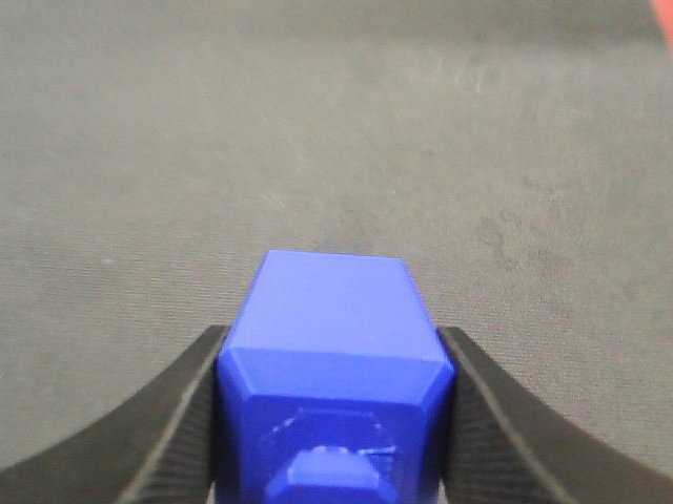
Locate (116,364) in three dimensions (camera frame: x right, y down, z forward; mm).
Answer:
(-138, 81, 326)

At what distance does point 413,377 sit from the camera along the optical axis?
0.099 m

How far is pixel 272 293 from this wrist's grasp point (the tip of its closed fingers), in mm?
23

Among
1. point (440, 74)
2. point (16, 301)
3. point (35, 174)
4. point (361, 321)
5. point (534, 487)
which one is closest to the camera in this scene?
point (534, 487)

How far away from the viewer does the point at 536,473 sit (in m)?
0.066

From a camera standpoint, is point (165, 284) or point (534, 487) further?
point (165, 284)

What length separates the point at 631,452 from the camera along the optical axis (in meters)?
0.306

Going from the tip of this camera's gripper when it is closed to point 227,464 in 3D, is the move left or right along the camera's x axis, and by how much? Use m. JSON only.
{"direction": "left", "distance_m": 0.022}

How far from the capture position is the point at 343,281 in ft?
0.455

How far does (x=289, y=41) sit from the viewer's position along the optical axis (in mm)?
496

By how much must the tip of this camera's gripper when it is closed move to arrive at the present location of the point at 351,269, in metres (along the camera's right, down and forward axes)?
(0.004, -0.020, 0.029)

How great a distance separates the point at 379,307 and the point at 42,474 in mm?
77

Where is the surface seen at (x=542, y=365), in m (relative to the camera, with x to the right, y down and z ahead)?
(0.129, 0.083, 0.332)

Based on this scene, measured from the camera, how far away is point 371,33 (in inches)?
19.91

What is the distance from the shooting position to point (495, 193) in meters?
0.404

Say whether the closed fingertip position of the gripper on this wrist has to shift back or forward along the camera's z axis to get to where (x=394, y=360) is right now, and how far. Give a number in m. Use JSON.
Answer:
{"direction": "back", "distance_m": 0.020}

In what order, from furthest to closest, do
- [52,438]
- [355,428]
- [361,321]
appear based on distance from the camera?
1. [52,438]
2. [361,321]
3. [355,428]

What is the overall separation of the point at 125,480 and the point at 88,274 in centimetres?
33.1

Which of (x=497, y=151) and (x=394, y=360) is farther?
(x=497, y=151)

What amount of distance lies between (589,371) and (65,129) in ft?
1.409

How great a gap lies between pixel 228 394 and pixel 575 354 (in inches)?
11.78

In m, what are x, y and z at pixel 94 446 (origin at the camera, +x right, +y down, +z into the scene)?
(-0.033, 0.028, 0.070)

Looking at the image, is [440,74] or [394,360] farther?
[440,74]

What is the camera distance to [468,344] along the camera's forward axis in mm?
108

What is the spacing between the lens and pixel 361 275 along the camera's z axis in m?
0.144

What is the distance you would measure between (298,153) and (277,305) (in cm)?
31.4

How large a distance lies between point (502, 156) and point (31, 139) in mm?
381
